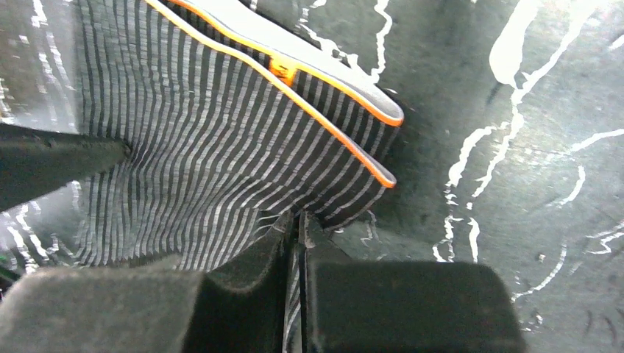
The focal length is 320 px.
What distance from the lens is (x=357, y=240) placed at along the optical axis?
0.162 metres

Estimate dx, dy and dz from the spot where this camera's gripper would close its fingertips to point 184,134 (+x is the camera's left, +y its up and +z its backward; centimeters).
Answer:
(5.9, 4.1, -1.5)

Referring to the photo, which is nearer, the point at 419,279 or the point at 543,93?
the point at 419,279

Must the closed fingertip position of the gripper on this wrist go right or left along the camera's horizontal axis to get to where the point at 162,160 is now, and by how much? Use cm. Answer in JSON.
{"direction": "left", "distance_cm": 7.6}

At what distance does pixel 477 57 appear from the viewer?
0.106m

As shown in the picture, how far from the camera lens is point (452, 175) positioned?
0.420ft

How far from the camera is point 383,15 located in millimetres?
110

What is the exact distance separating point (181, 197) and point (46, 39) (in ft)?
0.377

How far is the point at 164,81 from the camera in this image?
0.154 m

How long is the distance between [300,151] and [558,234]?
0.110 metres

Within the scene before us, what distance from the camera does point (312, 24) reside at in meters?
0.120

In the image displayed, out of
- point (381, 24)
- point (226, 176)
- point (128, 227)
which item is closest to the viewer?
point (381, 24)

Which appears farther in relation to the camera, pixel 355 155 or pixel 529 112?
pixel 355 155

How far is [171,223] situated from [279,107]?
0.119 metres

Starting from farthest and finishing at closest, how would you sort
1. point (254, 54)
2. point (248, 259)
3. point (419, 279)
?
point (254, 54), point (248, 259), point (419, 279)

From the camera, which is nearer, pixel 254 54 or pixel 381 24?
pixel 381 24

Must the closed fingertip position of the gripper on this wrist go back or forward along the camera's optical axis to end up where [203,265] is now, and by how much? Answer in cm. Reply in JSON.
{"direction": "forward", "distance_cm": 6.4}

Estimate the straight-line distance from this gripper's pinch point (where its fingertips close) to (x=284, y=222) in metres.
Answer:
0.022

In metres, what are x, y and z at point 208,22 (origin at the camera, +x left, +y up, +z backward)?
(0.043, 0.065, -0.131)

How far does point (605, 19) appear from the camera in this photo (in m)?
0.090

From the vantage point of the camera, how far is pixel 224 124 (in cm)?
15.4

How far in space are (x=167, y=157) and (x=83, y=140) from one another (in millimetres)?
41

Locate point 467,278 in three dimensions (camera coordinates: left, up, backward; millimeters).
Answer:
(-16, -10, -33)

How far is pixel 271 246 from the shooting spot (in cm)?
9.8

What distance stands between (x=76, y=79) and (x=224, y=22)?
11.5 cm

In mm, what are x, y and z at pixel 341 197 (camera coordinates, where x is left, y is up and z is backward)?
(-13, -8, -148)

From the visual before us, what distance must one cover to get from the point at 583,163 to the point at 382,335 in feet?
0.390
